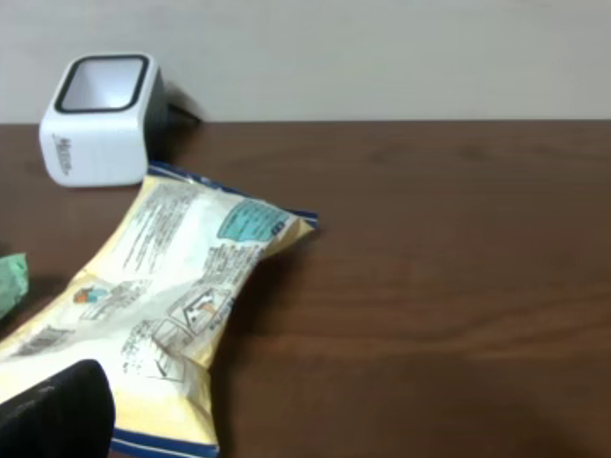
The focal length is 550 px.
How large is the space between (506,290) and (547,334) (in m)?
0.045

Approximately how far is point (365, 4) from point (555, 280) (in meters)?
0.333

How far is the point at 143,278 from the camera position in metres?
0.342

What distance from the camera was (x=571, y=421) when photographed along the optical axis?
0.268m

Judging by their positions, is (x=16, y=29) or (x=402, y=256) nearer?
(x=402, y=256)

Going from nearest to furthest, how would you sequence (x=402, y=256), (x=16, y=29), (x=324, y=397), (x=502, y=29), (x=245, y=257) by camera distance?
(x=324, y=397)
(x=245, y=257)
(x=402, y=256)
(x=502, y=29)
(x=16, y=29)

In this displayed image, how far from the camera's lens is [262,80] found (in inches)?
23.37

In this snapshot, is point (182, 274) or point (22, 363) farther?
point (182, 274)

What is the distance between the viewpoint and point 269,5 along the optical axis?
1.801 ft

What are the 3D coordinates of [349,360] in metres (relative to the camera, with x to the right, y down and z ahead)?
(0.027, 0.075, 0.320)

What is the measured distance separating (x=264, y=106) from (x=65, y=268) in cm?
27.7

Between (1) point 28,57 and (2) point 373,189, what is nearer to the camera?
(2) point 373,189

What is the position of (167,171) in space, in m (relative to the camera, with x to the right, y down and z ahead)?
(-0.118, -0.051, 0.503)

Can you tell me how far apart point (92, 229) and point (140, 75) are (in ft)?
0.498

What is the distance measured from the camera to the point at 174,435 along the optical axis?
0.872 feet

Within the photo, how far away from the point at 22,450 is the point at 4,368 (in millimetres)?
235

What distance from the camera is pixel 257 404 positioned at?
0.994 ft

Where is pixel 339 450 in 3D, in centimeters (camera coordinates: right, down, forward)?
(1.8, 10.8, 27.3)

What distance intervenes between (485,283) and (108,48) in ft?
1.501

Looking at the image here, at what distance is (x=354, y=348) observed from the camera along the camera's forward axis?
32.7 centimetres

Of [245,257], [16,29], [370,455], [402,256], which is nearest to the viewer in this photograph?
[370,455]

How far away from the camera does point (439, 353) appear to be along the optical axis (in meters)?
0.316

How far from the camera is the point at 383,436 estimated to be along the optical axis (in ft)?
0.905
